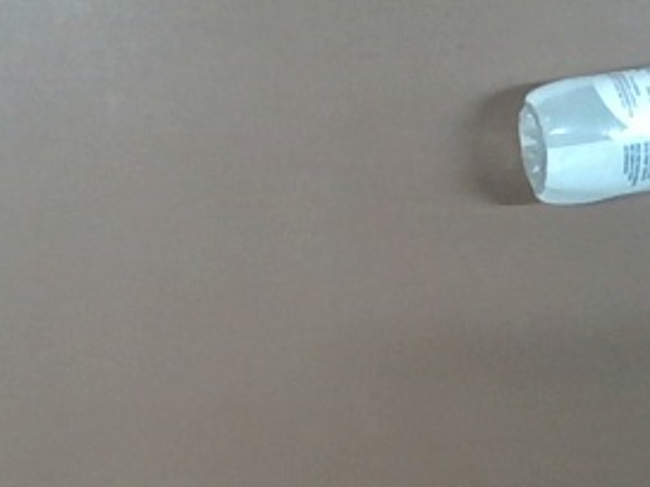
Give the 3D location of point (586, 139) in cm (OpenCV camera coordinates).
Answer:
(14.8, -5.9, 54.0)

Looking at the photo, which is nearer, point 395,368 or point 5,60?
point 5,60

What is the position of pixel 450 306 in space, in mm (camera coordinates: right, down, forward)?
(83, 43, 626)

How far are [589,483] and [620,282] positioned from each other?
0.471 feet

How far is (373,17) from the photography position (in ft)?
1.942

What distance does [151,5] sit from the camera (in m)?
0.583

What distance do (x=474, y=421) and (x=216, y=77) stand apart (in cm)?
28.9

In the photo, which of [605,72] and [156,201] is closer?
[605,72]

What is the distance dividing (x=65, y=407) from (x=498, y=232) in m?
0.315

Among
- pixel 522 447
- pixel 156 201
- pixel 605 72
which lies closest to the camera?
pixel 605 72

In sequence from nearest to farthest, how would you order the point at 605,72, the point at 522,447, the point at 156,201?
the point at 605,72, the point at 156,201, the point at 522,447

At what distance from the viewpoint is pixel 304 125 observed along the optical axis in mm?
601

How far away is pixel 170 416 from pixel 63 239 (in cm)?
14.1

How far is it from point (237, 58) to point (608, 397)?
0.338m

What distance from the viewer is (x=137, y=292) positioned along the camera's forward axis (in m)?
0.613

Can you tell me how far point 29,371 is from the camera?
61.8 cm

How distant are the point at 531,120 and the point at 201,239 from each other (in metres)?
0.221

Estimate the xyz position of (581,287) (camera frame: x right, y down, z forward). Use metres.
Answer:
(0.170, 0.030, 0.628)

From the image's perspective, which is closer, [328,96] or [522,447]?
[328,96]

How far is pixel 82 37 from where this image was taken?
0.584m

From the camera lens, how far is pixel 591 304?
2.068ft

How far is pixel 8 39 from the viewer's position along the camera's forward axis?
0.582m

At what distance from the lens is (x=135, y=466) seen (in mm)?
634
